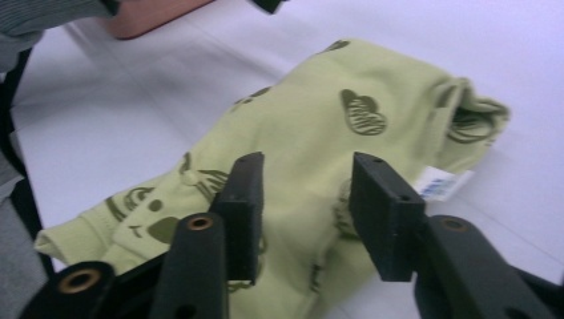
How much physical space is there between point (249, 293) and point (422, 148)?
10.8cm

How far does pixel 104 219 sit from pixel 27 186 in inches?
10.13

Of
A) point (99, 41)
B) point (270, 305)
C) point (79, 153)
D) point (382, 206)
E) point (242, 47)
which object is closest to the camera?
point (382, 206)

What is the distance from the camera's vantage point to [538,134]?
185 millimetres

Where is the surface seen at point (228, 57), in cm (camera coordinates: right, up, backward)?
(-5.2, 9.8, -28.1)

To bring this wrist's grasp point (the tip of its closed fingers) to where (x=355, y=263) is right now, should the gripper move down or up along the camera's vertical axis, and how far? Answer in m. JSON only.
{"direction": "down", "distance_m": 0.039}

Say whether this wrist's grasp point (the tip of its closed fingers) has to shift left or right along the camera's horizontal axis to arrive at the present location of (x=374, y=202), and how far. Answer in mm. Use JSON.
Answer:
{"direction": "right", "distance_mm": 18}

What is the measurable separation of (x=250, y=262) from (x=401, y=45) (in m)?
0.254

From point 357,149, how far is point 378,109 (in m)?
0.029

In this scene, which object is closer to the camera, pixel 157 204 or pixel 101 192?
pixel 157 204

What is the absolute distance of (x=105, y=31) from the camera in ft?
1.129

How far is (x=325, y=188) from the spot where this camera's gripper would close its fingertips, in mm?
30

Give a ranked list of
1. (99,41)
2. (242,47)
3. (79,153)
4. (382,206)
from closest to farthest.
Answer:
(382,206) < (79,153) < (242,47) < (99,41)

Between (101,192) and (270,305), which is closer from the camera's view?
(270,305)

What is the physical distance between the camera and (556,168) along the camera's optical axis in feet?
0.556

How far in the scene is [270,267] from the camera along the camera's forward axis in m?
0.123

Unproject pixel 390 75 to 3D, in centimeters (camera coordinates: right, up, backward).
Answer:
(6.6, 5.1, -17.6)

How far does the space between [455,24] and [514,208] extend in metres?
0.192

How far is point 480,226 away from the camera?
15.4cm

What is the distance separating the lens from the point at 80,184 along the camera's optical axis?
207mm

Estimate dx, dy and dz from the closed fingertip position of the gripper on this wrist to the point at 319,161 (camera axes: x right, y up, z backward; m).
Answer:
(0.011, 0.005, -0.036)

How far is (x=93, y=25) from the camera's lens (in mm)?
355

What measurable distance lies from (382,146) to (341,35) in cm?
16.7

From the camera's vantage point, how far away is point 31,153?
0.766ft

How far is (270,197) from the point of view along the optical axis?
5.11 inches

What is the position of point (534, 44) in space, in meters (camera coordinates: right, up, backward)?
(0.209, 0.095, -0.238)
